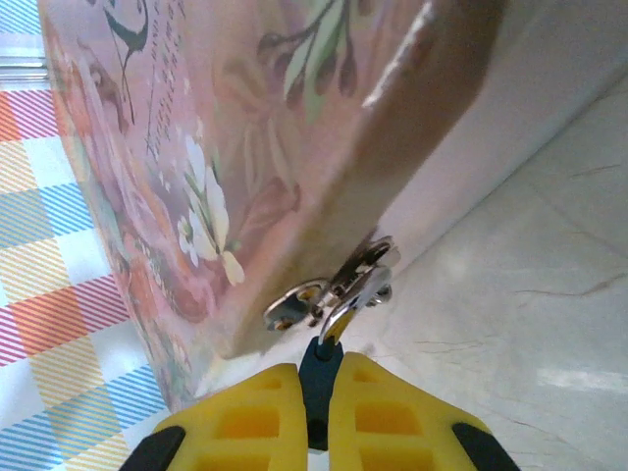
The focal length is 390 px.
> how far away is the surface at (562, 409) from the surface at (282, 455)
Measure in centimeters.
10.9 cm
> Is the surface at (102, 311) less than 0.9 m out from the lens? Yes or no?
yes
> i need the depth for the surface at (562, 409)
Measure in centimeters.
12.1 cm
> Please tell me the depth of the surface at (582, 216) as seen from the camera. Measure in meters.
0.103 m
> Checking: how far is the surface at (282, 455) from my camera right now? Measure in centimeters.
5.5 cm
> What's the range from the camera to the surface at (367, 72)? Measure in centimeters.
4.2 cm
